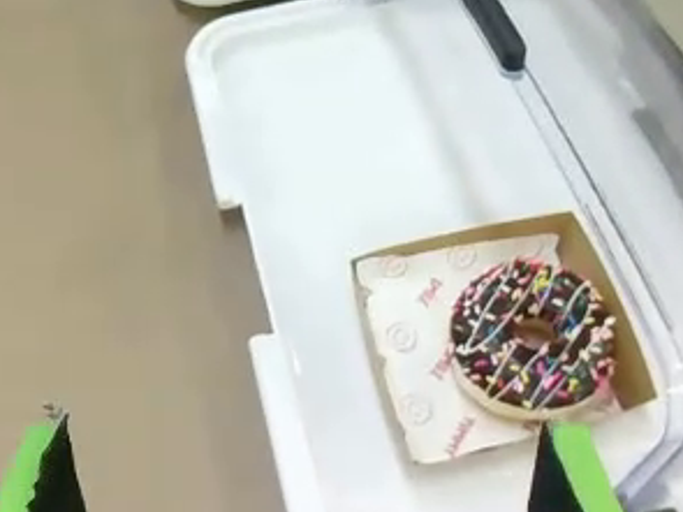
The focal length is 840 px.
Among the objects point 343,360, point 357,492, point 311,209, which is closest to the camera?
point 357,492

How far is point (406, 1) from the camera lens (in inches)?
25.08

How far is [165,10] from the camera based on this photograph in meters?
0.671

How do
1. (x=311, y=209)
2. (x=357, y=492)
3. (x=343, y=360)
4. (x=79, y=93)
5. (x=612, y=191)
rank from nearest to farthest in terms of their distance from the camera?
1. (x=612, y=191)
2. (x=357, y=492)
3. (x=343, y=360)
4. (x=311, y=209)
5. (x=79, y=93)

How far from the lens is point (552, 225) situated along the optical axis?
50.1 cm

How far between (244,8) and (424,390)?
1.190 ft

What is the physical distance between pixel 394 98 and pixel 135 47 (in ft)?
0.714

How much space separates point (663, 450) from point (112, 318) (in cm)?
34.2

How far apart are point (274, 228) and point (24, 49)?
297mm

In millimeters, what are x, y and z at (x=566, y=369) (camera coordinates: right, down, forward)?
(119, 60, 433)

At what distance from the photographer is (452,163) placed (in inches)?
22.02

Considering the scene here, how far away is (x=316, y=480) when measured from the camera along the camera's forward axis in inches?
16.94

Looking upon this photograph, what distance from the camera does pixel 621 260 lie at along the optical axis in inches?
12.50

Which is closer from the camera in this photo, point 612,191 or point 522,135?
point 612,191

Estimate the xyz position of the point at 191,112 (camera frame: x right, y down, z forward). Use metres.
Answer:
(-0.110, -0.105, 0.604)

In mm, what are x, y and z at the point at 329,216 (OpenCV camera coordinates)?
(-7, -25, 540)

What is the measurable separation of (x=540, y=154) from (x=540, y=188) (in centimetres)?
2.9

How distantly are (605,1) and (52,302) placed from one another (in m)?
0.376

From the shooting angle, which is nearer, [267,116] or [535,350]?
[535,350]

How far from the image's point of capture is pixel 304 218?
53.9cm

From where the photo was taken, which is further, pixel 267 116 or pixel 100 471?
pixel 267 116

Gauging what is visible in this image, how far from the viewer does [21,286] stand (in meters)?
0.526

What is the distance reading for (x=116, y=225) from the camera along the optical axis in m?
0.549
